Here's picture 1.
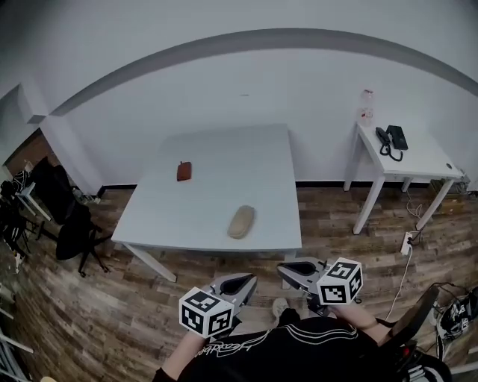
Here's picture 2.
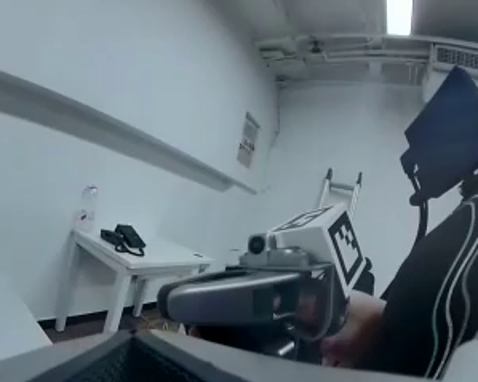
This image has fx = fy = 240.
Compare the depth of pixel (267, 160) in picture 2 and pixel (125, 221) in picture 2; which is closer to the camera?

Pixel (125, 221) in picture 2 is closest.

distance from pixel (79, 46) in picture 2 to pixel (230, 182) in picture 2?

Approximately 198 centimeters.

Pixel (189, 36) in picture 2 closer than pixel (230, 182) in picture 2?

yes

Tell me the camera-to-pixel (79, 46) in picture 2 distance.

It's roughly 94 centimeters from the lens.

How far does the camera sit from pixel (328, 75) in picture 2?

The camera is 312 centimeters from pixel (328, 75) in picture 2.

